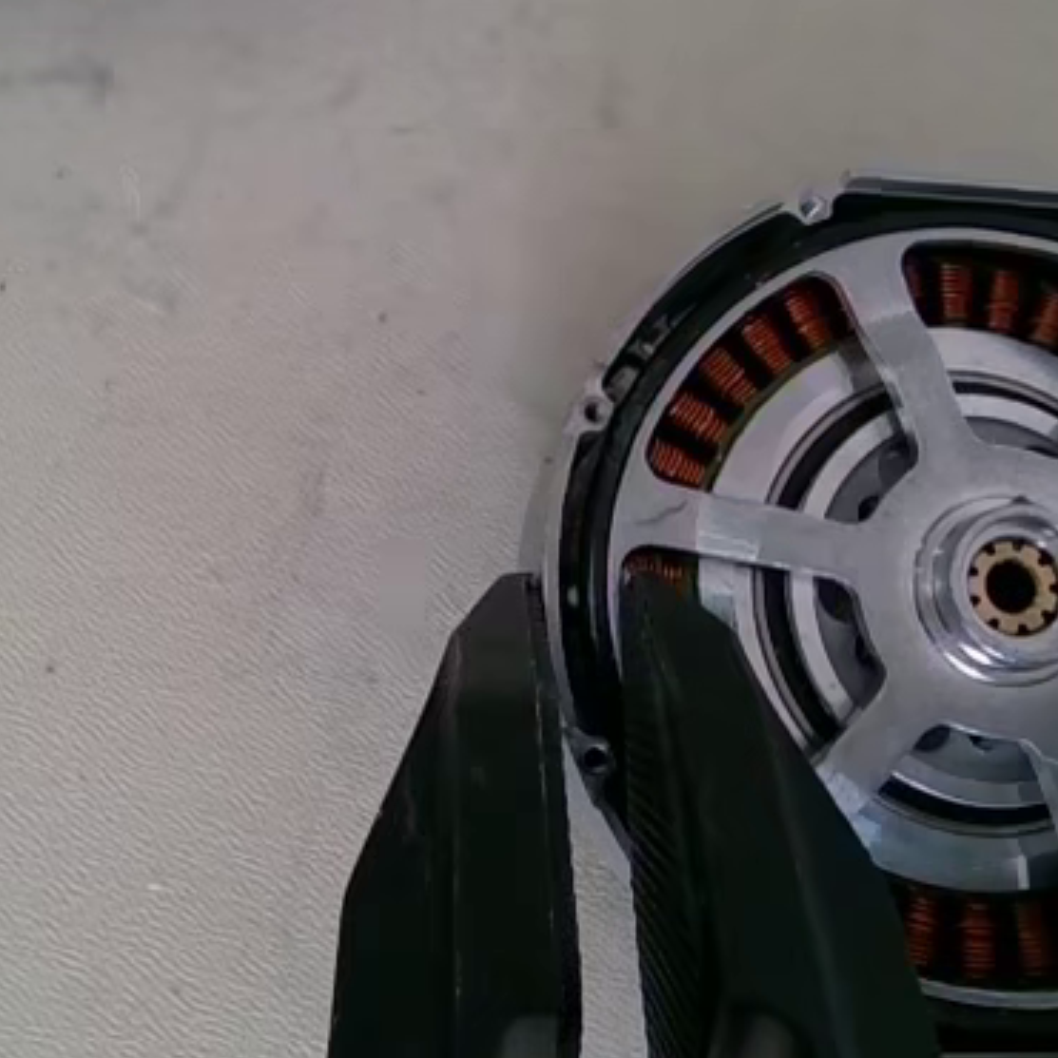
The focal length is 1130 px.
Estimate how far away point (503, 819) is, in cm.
6.9
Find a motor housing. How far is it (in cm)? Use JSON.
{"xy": [757, 375], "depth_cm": 11.1}
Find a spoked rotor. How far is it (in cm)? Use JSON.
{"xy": [1013, 591], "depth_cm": 10.1}
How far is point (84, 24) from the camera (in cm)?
16.8
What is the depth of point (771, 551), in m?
0.10
